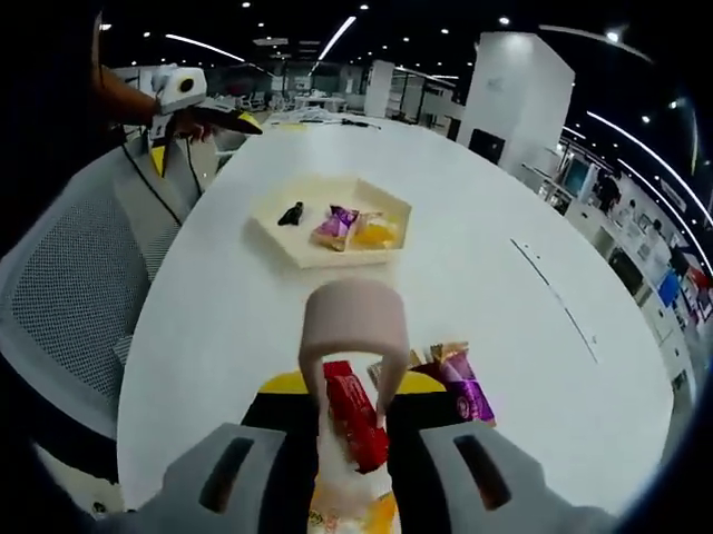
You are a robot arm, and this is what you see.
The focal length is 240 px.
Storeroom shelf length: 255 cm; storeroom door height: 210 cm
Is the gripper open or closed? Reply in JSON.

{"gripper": "open"}

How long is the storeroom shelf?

The storeroom shelf is 255 cm long.

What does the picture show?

A gripper is held over a white table with wrapped snacks and a cream hexagonal tray in a large office-like room.

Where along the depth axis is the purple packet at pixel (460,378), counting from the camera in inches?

6.5 in

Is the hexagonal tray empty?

No, the hexagonal tray has a few small items in it.

